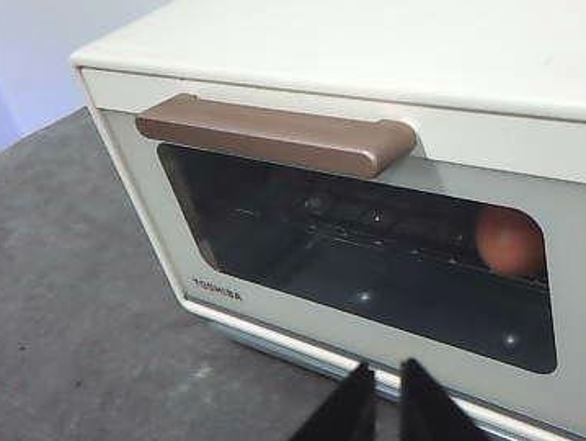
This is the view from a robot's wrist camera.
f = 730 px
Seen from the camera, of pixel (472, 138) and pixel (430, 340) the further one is pixel (430, 340).
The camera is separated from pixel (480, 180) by 26.7 centimetres.
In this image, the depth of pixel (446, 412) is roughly 9.9 centimetres.
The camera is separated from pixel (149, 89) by 36.7 centimetres.
